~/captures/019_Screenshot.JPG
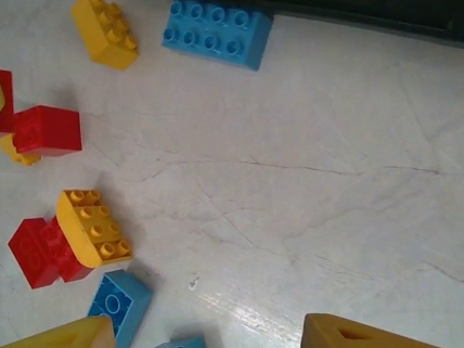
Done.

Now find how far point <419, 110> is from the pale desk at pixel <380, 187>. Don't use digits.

Forty-two millimetres

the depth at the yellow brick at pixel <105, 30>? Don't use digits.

Two hundred eighty-six millimetres

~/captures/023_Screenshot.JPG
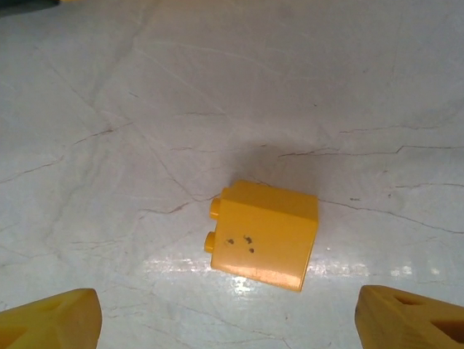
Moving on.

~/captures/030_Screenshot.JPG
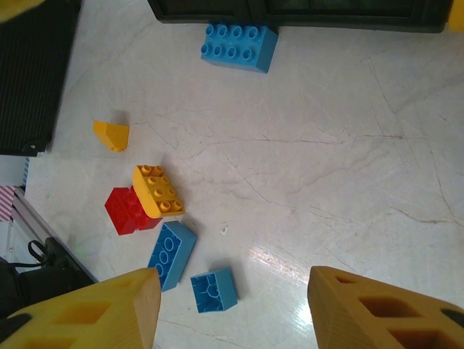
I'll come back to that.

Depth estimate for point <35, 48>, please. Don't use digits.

Four hundred twenty-nine millimetres

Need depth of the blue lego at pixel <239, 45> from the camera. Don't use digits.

Two hundred thirty-three millimetres

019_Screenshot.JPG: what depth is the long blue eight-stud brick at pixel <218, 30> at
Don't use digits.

Two hundred fifty-four millimetres

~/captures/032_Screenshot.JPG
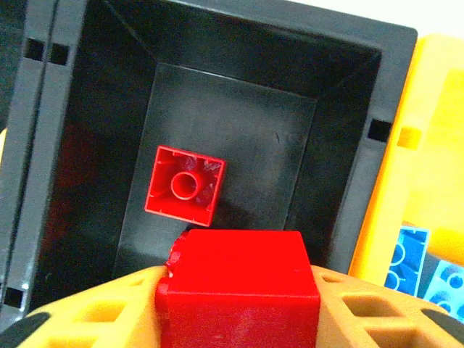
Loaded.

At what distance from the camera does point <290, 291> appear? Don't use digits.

Sixty-eight millimetres

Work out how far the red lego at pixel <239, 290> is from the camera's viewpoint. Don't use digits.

Sixty-eight millimetres

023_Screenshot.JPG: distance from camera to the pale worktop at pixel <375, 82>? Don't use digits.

One hundred thirty-five millimetres

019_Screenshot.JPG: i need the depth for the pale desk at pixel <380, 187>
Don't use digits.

Two hundred twenty-eight millimetres

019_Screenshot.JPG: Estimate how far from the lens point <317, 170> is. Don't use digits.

Two hundred forty-four millimetres

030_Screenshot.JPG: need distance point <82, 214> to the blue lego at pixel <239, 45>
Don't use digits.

Three hundred fifty millimetres

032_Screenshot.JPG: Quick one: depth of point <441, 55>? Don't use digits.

Eighty-nine millimetres

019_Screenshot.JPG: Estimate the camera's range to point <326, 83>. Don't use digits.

Two hundred forty-two millimetres

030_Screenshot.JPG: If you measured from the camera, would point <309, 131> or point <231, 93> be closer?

Point <309, 131>

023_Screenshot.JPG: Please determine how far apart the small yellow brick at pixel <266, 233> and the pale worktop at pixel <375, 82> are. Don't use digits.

Seventy-six millimetres

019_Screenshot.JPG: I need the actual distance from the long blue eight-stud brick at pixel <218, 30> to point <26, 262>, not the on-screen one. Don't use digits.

Two hundred thirty-five millimetres

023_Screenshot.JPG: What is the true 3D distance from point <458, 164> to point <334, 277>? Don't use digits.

Seventy-two millimetres

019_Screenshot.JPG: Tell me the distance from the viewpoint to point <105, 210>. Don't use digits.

Three hundred thirteen millimetres

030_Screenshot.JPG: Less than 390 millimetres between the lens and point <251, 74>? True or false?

True

